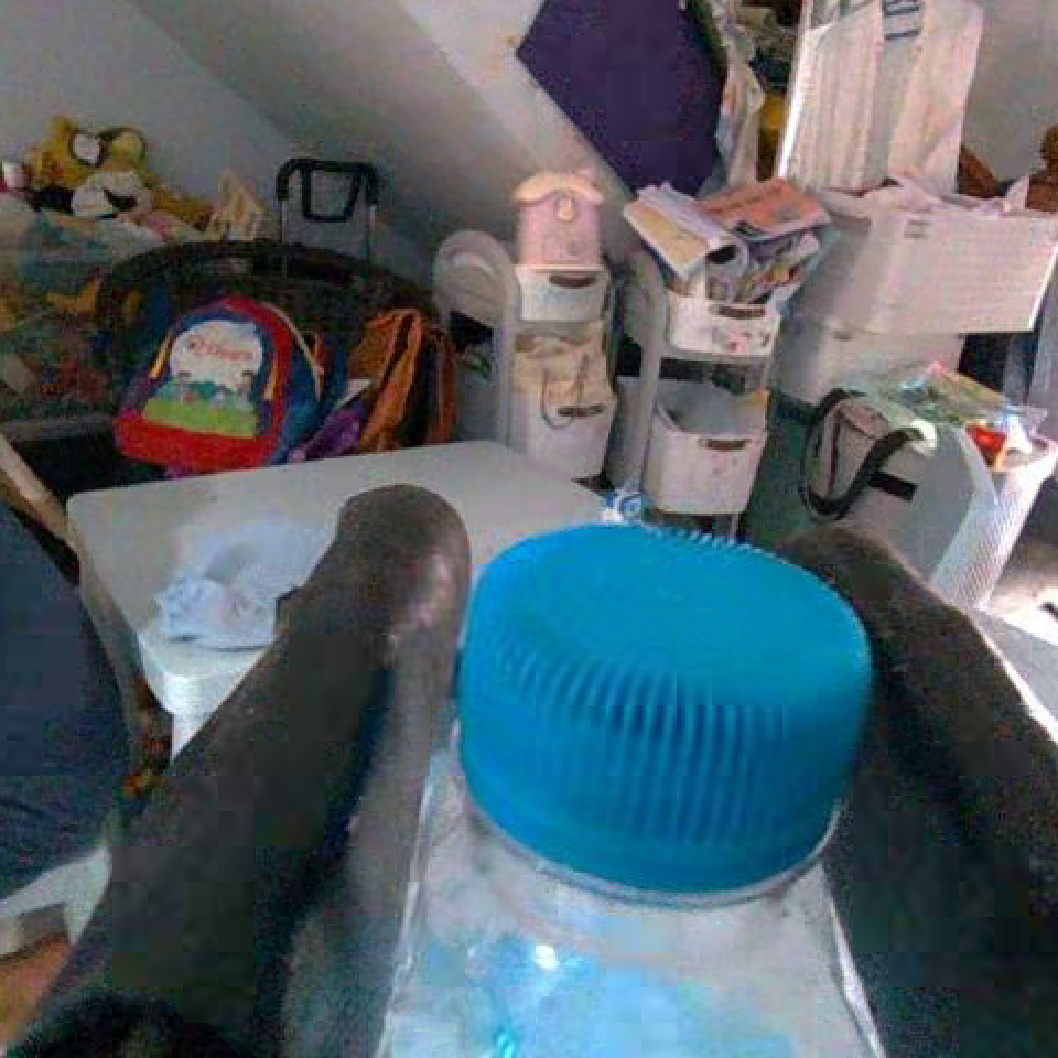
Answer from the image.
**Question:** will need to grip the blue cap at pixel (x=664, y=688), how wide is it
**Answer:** Probably around 3.1 cm.

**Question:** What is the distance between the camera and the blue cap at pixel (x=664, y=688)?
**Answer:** Maybe 6.3 cm.

